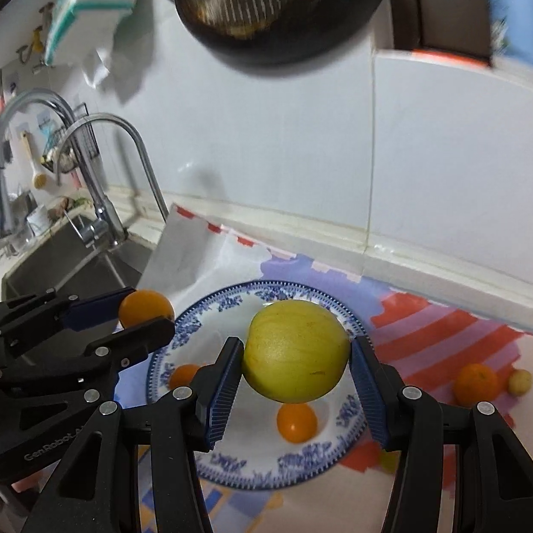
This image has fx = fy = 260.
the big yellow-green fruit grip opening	4 cm
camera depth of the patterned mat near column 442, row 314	25 cm
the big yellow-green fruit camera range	10 cm
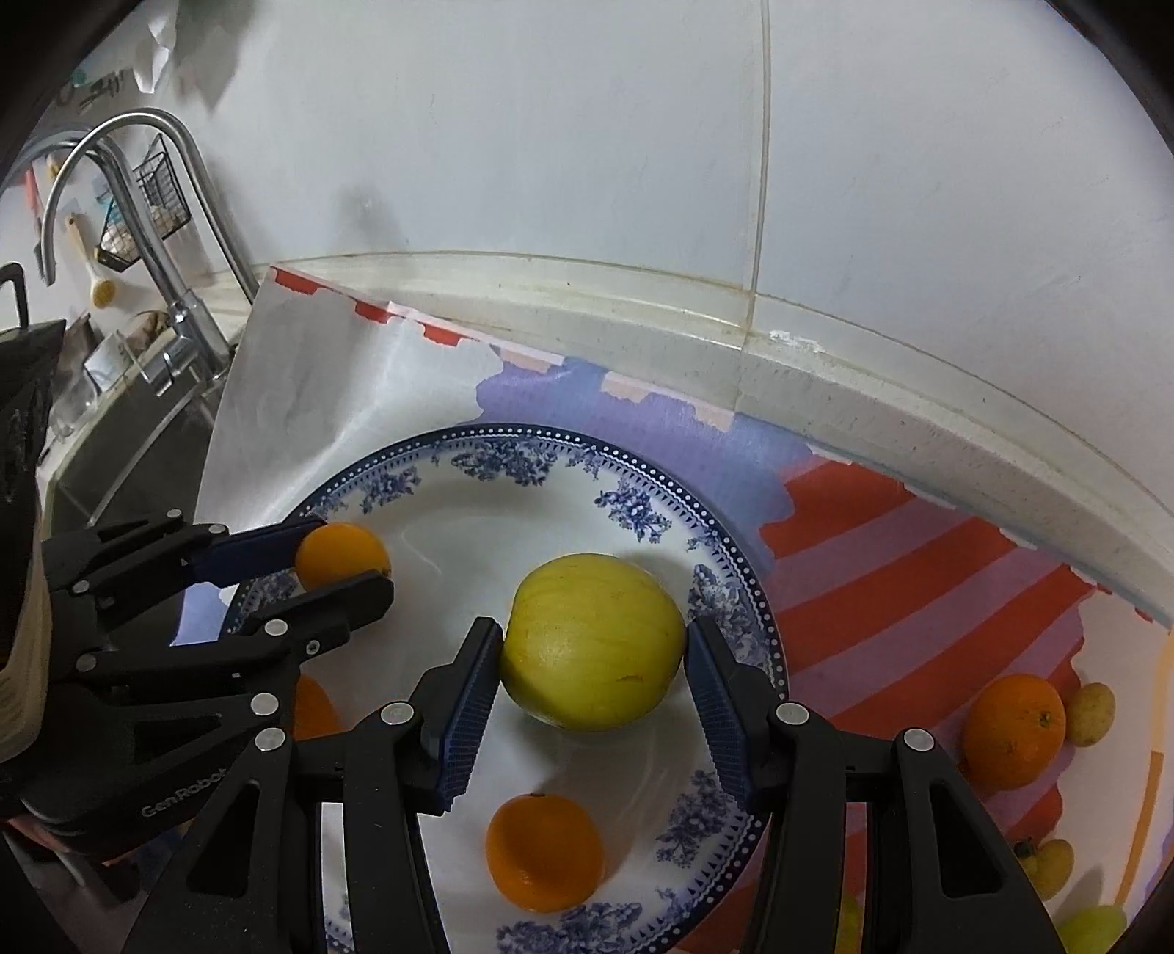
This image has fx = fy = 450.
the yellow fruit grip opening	4 cm
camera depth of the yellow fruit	10 cm
